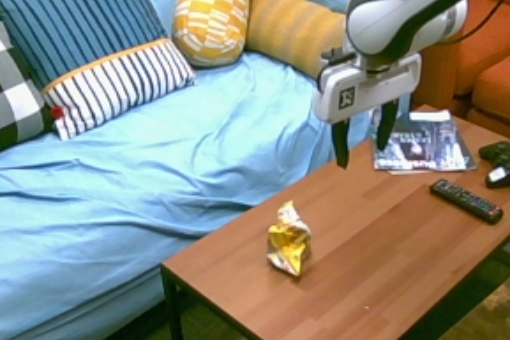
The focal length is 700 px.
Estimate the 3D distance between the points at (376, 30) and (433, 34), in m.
0.09
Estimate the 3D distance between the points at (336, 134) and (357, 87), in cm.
8.8
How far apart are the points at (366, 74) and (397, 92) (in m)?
0.09
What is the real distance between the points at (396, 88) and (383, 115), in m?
0.05
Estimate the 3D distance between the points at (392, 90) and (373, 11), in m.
0.26
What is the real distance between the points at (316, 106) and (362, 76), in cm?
8.1
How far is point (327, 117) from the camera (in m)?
1.02
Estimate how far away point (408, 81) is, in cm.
111.1
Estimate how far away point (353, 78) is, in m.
1.02
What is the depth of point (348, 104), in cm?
104.0
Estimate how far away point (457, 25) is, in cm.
93.6
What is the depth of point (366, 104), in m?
1.07
